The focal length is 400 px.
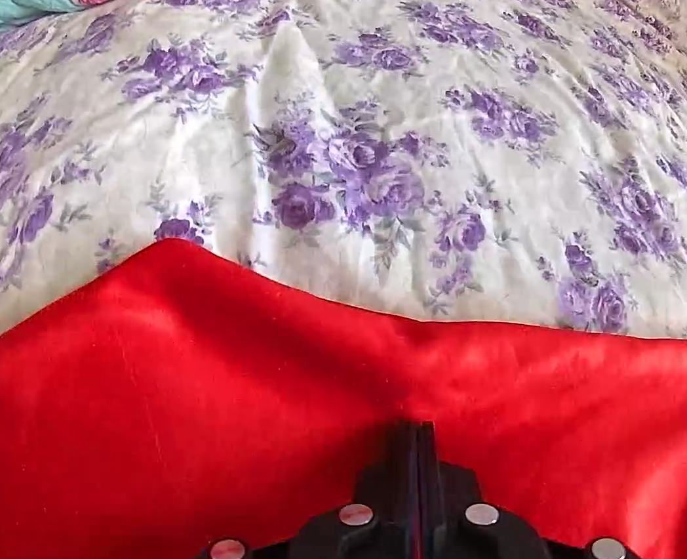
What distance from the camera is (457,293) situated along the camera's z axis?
134 mm

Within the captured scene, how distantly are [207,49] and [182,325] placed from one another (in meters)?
0.134

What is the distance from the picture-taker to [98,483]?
8.0 centimetres

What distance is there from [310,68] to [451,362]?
5.86 inches

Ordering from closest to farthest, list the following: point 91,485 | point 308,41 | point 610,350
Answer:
point 91,485
point 610,350
point 308,41

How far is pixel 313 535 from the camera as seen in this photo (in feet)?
0.208

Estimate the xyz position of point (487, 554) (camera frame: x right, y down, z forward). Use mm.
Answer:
(25, 50, 58)

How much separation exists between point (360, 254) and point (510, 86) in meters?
0.154

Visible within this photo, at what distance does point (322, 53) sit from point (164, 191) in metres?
0.114

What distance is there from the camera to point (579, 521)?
0.313 ft

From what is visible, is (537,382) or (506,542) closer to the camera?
(506,542)

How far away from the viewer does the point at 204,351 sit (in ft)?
0.337

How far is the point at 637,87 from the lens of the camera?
259 millimetres

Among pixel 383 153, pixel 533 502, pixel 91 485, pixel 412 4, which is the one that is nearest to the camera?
pixel 91 485

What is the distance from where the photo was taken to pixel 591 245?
159 mm

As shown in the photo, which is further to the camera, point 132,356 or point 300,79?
point 300,79

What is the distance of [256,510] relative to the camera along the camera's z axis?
0.294 ft

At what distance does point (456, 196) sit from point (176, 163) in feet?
0.345

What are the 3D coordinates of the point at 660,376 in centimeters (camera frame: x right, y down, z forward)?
(12.7, 3.6, 12.3)

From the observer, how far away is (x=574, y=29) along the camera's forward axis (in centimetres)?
28.7

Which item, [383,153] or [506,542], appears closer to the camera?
[506,542]

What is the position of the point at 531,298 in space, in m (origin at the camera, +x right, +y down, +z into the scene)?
(0.070, 0.006, 0.139)

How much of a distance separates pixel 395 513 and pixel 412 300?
7.2 cm
